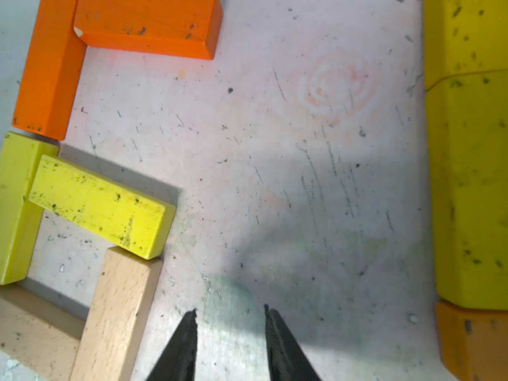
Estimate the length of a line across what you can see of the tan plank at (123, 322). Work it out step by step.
True size ≈ 3.4 cm
Edge pixels: (89, 312), (144, 328)
Size in the image = sqrt((144 - 89)^2 + (328 - 312)^2) = 57 px
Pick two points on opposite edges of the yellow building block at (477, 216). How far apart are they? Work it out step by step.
True size ≈ 8.9 cm
Edge pixels: (477, 74), (477, 308)
Size in the image = 308 - 74 = 234 px
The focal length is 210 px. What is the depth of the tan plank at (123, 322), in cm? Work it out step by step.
Depth = focal length * true size / size in the image = 210 * 3.4 / 57 = 12.5 cm
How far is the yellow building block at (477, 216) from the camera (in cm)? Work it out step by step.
Depth = focal length * true size / size in the image = 210 * 8.9 / 234 = 8.0 cm
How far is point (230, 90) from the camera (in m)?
0.126
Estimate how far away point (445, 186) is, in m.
0.092
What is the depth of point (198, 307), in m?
0.124
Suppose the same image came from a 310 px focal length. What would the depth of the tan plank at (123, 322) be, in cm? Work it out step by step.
Depth = focal length * true size / size in the image = 310 * 3.4 / 57 = 18.5 cm
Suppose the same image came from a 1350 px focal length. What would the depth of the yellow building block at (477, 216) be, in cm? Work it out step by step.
Depth = focal length * true size / size in the image = 1350 * 8.9 / 234 = 51.3 cm
